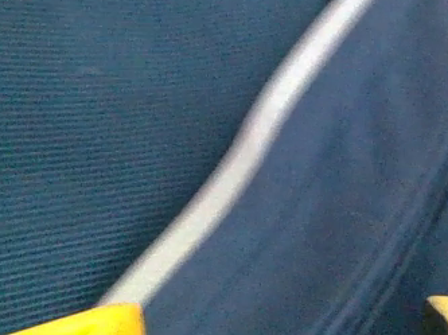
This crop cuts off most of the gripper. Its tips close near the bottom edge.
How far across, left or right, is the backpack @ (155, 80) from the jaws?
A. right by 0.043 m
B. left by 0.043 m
B
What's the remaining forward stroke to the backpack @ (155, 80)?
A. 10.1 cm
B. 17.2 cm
A
